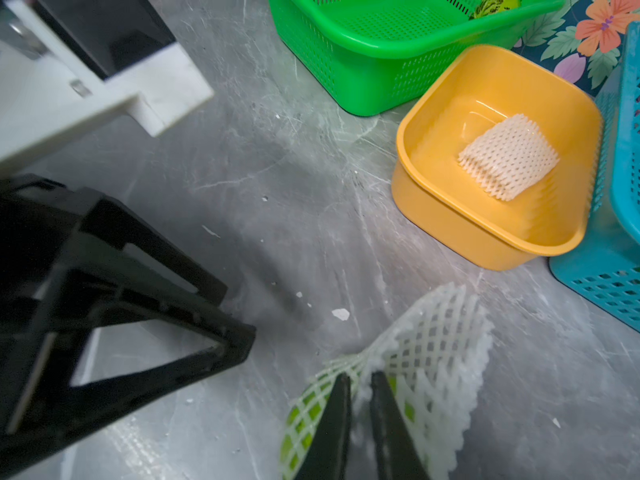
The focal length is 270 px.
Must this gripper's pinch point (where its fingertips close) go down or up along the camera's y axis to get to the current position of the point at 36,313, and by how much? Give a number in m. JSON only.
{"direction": "up", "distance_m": 0.032}

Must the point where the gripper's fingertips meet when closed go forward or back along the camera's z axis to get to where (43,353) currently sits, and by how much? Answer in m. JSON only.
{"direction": "back", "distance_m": 0.018}

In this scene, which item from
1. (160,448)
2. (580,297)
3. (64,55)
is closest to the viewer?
(64,55)

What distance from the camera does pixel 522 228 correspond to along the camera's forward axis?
0.809ft

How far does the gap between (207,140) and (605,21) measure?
56.5 cm

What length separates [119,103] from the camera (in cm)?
9.9

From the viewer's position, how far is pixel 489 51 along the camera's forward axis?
0.282 meters

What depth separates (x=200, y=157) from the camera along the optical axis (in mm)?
270

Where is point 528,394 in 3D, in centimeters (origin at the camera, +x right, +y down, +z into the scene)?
(15.9, 11.0, 18.8)

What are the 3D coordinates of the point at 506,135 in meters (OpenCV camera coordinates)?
(0.199, -0.104, 0.262)

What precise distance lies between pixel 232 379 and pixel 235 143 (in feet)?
0.660

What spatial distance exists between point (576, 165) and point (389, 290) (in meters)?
0.217

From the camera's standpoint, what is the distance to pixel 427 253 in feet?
0.775

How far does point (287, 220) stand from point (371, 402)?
0.588 ft

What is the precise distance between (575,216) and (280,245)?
0.780ft

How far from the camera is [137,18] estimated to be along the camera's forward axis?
0.319 ft

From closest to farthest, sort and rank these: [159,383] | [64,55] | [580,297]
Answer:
[64,55], [159,383], [580,297]

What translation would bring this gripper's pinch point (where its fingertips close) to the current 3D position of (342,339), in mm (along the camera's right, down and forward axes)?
(5, 20, 106)

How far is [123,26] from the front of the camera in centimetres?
9.6

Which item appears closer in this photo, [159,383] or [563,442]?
[159,383]

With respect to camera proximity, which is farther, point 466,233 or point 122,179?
point 122,179

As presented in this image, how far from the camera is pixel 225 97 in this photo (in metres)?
0.309

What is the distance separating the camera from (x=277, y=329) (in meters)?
0.204

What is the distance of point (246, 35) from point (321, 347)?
1.237 feet

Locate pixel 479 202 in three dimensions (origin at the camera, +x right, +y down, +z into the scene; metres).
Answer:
(0.165, -0.036, 0.259)

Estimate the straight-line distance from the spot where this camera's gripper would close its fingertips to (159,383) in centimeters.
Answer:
7.5

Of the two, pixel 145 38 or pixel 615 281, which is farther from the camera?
pixel 615 281
